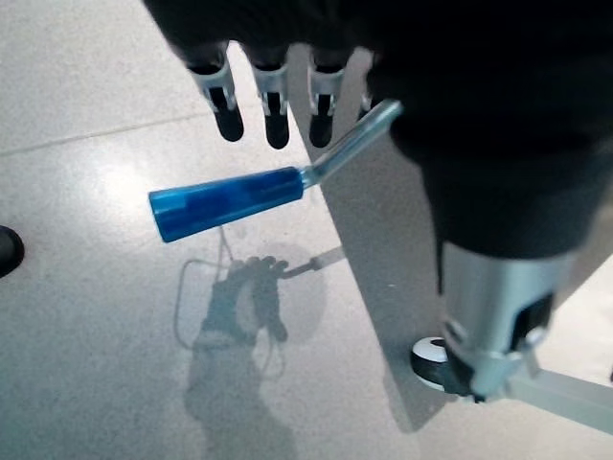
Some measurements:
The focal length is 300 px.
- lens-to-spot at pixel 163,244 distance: 422 mm
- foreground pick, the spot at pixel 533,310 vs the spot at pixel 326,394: The spot at pixel 533,310
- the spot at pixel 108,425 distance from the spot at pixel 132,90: 455 mm
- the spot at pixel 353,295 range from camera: 511 mm
